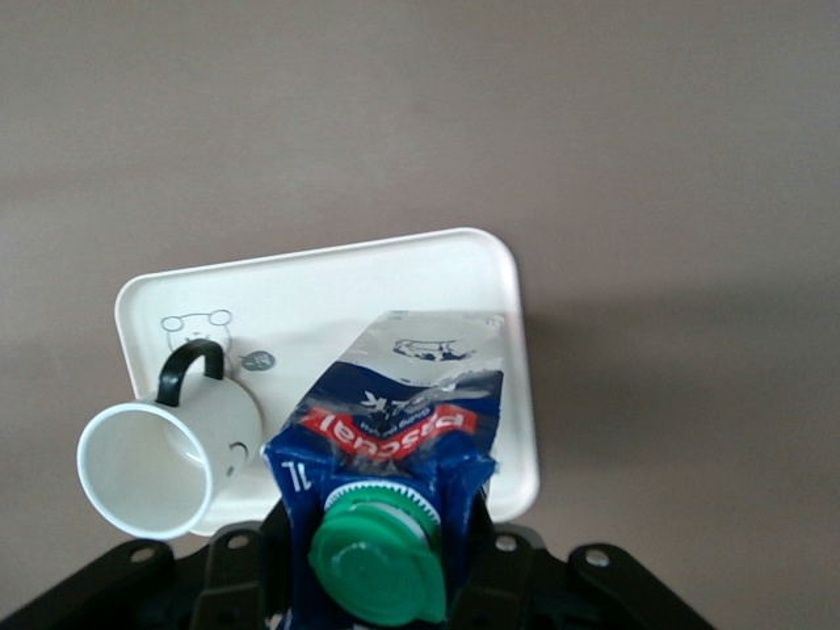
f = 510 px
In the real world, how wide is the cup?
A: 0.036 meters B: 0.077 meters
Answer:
B
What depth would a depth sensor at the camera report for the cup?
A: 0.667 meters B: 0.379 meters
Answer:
B
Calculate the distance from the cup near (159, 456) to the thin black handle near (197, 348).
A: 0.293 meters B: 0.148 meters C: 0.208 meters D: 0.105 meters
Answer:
D
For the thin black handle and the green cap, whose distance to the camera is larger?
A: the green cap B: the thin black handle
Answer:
B
